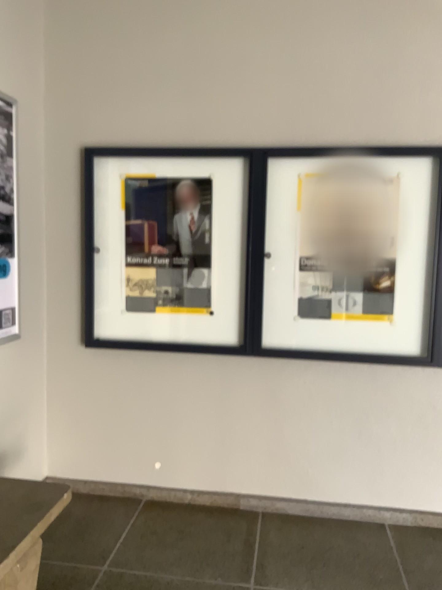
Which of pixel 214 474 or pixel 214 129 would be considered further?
pixel 214 474

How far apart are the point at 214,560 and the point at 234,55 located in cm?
254

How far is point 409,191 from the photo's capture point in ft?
8.44

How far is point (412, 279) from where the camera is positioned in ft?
8.55

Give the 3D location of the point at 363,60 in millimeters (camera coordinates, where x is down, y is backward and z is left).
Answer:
(-1193, -2555, -726)

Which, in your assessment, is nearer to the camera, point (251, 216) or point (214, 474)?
point (251, 216)

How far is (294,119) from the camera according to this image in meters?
2.63

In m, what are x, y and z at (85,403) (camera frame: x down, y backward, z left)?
(0.65, -2.94, 0.81)

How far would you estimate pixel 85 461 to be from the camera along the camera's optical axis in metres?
2.97

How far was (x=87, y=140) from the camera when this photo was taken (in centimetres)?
280

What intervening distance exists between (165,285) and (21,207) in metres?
0.86

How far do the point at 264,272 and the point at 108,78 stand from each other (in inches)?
53.9

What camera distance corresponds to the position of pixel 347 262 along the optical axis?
2656 millimetres

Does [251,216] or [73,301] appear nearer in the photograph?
[251,216]

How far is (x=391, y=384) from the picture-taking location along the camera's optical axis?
8.84 feet

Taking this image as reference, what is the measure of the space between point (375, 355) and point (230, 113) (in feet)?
4.97

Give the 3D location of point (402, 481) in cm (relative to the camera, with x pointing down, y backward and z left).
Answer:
(103, -273, -99)

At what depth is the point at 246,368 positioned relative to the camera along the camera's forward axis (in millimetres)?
2797

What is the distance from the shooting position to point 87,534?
2498 mm

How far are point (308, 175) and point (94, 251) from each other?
49.3 inches

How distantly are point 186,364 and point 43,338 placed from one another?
86cm
